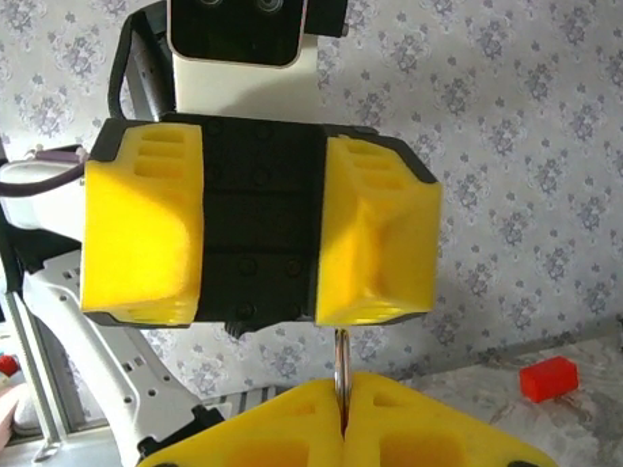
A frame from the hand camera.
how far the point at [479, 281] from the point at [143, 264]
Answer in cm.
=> 70.4
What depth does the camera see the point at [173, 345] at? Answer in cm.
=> 74.8
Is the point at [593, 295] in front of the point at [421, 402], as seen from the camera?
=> no
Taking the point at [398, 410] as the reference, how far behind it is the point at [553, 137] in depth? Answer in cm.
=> 62.6
